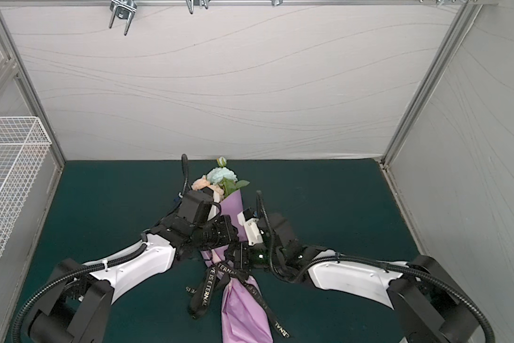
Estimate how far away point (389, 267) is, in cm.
52.6
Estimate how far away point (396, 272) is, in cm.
51.8
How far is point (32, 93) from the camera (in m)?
1.026
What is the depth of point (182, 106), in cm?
109.4
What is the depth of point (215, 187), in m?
1.092
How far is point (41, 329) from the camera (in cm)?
47.0
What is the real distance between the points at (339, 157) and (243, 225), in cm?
64.2
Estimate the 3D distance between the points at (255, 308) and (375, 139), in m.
0.762
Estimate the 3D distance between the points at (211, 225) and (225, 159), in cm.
41.3
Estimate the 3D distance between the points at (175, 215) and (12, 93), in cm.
66.4
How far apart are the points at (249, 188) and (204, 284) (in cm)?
36.8
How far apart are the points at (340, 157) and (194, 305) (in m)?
0.787
